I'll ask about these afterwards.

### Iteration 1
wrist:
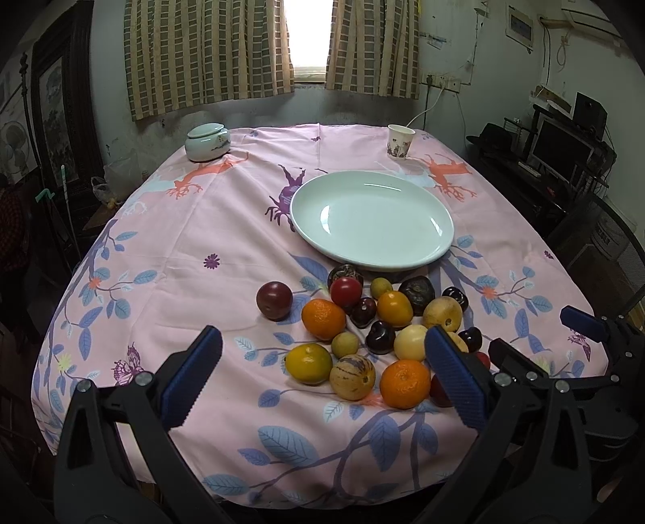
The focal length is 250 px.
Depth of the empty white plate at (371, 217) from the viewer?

approx. 39.5 centimetres

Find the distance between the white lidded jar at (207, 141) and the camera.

approx. 56.0 centimetres


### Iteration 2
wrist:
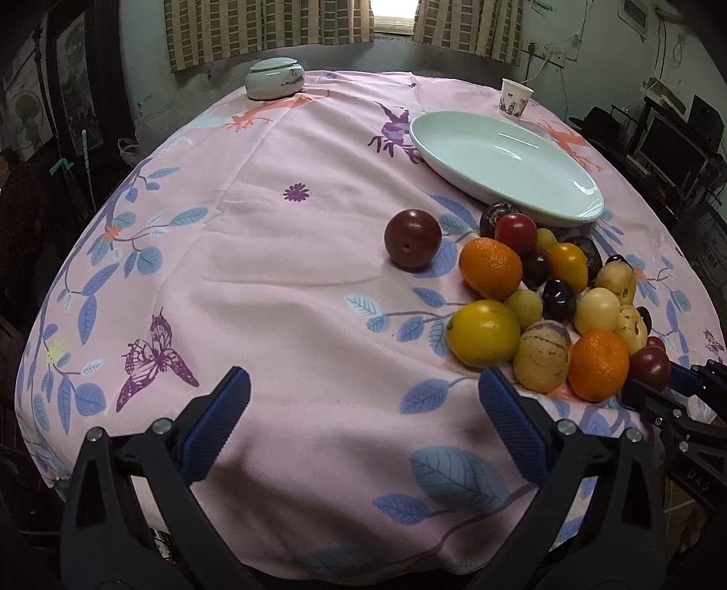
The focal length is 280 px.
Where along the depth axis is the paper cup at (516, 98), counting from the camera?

approx. 41.3 centimetres

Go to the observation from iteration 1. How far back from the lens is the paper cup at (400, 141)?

approx. 55.2 centimetres

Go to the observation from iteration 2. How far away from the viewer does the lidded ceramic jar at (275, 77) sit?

approx. 44.1 centimetres


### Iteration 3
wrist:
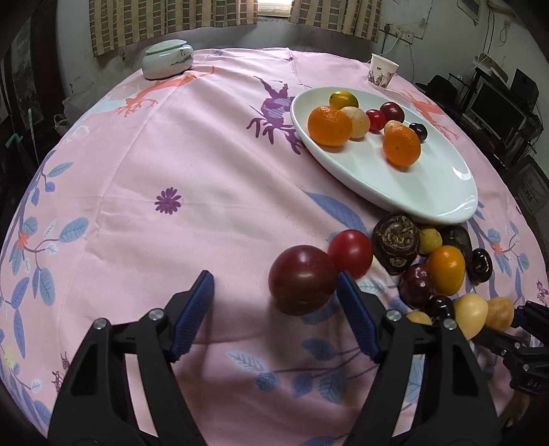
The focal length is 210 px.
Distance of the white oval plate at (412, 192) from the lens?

approx. 18.6 centimetres

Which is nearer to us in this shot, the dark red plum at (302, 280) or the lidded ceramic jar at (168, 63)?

the dark red plum

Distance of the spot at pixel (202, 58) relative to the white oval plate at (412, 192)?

approx. 62.4 centimetres


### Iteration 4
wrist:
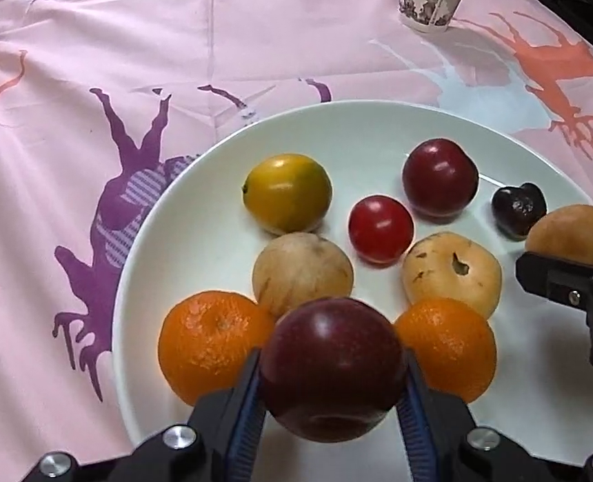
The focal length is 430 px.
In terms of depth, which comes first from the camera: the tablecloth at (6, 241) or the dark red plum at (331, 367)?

the dark red plum

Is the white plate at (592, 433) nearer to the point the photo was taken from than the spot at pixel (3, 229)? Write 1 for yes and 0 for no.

1

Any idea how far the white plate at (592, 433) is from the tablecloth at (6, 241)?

approx. 32.8 centimetres

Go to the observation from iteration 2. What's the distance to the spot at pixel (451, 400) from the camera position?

approx. 12.9 centimetres

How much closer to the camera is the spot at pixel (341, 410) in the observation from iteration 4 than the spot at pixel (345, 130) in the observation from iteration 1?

64.4 centimetres

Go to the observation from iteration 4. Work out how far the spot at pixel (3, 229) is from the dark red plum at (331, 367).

approx. 22.2 centimetres

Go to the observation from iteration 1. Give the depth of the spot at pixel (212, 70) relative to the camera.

approx. 82.8 centimetres

